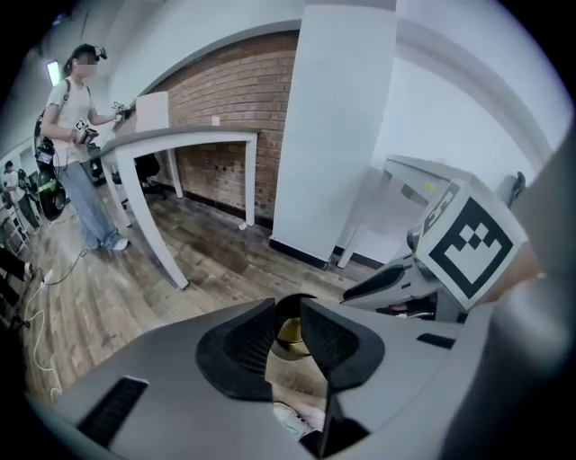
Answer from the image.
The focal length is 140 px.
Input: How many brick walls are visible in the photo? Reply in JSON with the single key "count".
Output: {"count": 1}
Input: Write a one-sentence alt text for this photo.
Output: A fisheye view from a gripper shows a room with a wooden floor, white-legged tables and a person in a light top and jeans standing at the left.
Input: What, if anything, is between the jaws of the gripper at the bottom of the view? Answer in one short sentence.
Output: A yellowish object is visible between the black gripper jaws, though it is unclear whether they are holding it.
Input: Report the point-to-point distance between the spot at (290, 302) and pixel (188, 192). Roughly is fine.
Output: ~1.66 m
